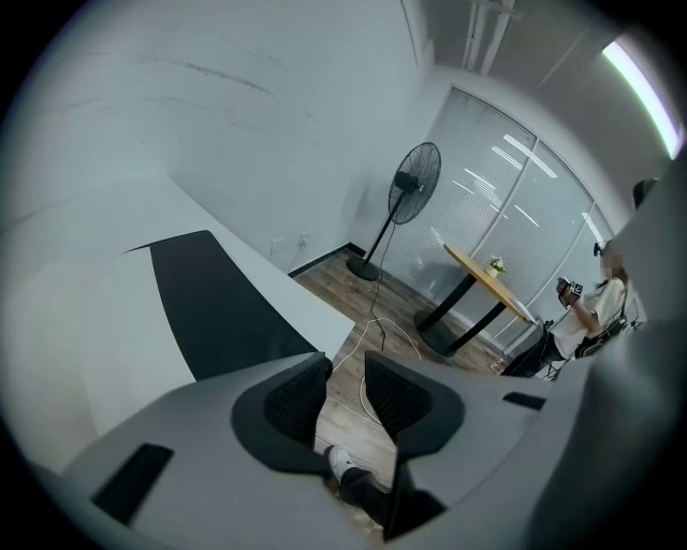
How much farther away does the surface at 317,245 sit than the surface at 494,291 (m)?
0.6 m

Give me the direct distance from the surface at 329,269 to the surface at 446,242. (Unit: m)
1.4 m

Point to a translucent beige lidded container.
This image doesn't seem to have a translucent beige lidded container in it.

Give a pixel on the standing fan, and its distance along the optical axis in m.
414,184, 1.3 m

